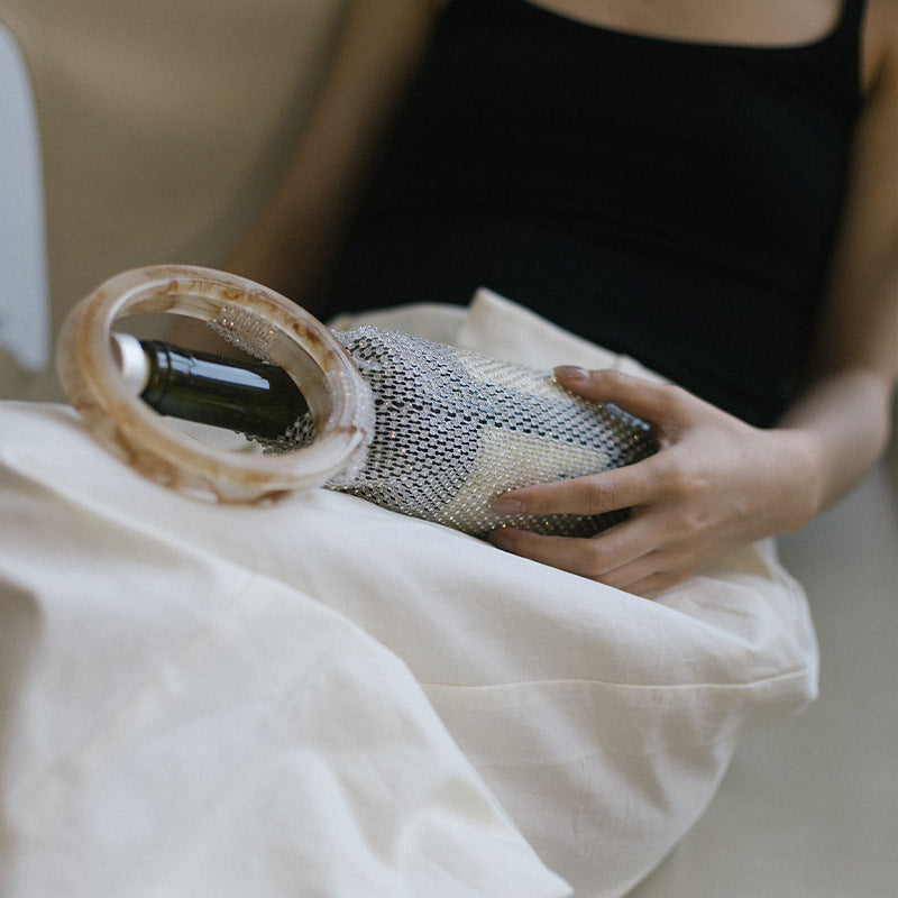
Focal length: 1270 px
Work out how long the resin bag handle seen at [175, 445] is.
Answer:
roughly 15.2 centimetres
Could you check which is nearer to the camera, the resin bag handle seen at [175, 445] or the wine bottle inside bag seen at [417, 425]?
Answer:
the resin bag handle
Measure the wine bottle inside bag seen at [417, 425] for me, longest side.
Answer:
roughly 28.3 centimetres
The mesh handbag seen at [356, 410] is how far from the wine bottle inside bag seen at [417, 425]?
Answer:
roughly 4.2 centimetres
